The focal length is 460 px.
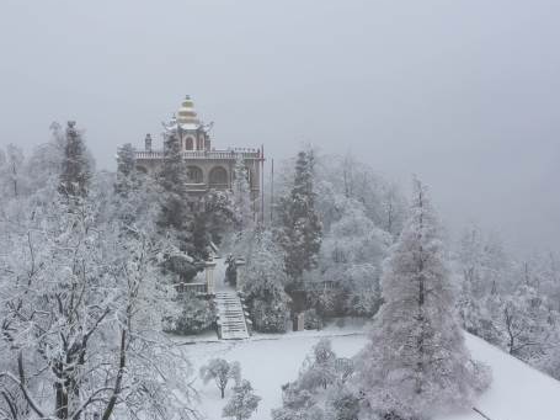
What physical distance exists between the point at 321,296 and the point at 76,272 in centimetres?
1764

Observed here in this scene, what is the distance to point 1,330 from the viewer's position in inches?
287

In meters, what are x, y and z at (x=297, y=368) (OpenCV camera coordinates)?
(0.72, 7.00, 20.31)

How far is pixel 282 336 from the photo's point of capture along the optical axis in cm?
2365

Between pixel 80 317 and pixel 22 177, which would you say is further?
pixel 22 177

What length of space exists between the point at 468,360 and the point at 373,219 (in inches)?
555

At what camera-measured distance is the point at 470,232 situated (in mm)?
41790

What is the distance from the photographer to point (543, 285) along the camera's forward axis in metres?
40.5

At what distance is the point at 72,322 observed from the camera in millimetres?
8197

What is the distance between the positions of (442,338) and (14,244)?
12.5 metres

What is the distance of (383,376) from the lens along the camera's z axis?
49.2 ft

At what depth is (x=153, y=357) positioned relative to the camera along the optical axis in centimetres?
865

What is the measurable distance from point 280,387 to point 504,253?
33473 mm

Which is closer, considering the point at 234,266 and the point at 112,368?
the point at 112,368

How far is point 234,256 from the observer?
2731 centimetres

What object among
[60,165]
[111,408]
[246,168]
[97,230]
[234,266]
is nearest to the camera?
[111,408]

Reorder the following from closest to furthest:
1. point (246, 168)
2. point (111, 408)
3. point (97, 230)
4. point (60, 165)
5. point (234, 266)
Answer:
point (111, 408) < point (97, 230) < point (60, 165) < point (234, 266) < point (246, 168)

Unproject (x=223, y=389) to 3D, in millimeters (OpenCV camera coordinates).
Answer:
(-2161, 6810, 17161)

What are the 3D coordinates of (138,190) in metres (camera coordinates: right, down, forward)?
(-7.32, -1.02, 23.01)

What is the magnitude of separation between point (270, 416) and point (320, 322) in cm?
920

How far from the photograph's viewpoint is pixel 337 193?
27.6 m

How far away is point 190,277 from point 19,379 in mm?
16041
